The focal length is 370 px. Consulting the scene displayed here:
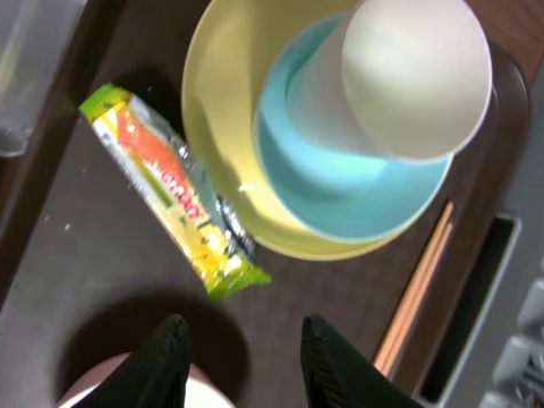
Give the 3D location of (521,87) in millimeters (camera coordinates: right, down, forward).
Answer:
(187, -88, 292)

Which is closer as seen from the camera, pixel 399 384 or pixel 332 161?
pixel 332 161

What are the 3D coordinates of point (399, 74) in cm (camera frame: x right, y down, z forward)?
(5.5, -5.6, 16.5)

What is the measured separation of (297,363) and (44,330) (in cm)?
16.5

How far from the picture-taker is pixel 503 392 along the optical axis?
24.0 centimetres

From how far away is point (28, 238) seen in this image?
0.632ft

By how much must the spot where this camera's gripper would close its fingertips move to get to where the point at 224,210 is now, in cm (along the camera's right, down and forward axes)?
(-1.6, -3.1, 10.0)

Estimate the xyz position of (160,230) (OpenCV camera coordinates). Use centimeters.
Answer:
(-6.8, 1.6, 21.8)

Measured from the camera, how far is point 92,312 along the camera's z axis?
0.210 metres

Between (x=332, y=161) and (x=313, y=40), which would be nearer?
(x=313, y=40)

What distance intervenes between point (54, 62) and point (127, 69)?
37 mm

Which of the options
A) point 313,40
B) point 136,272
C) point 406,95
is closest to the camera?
point 406,95

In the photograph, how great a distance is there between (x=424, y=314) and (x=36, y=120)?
0.287 m

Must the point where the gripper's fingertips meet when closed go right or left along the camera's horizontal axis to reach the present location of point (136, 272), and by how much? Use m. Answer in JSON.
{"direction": "left", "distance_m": 0.073}

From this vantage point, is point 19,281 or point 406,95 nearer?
point 406,95

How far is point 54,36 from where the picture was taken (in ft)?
0.608

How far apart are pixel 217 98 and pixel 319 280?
0.140 metres

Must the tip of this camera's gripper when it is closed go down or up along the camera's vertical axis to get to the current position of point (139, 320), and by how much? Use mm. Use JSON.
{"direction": "down", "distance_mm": 38}

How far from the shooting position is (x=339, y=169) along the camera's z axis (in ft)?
0.803

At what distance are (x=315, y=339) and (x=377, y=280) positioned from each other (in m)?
0.209

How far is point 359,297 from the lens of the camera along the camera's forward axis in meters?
0.271

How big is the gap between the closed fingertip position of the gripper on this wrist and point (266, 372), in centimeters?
17.8

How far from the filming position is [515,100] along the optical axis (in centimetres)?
29.2

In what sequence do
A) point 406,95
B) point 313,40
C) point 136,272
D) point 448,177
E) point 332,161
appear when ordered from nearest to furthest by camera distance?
point 406,95
point 313,40
point 136,272
point 332,161
point 448,177

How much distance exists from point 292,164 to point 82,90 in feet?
0.424

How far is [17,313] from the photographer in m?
0.196

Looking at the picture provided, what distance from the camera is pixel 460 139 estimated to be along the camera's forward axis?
165mm
